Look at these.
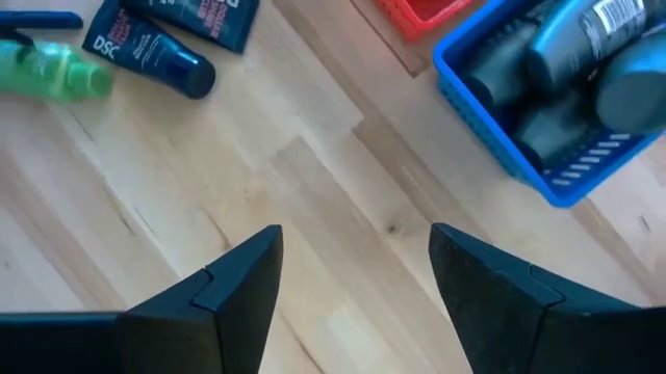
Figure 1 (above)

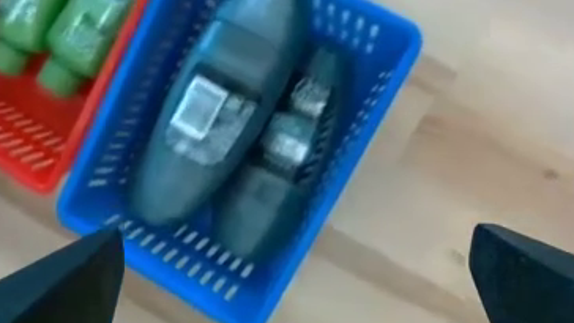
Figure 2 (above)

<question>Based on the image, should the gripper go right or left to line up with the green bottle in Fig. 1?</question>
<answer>Left</answer>
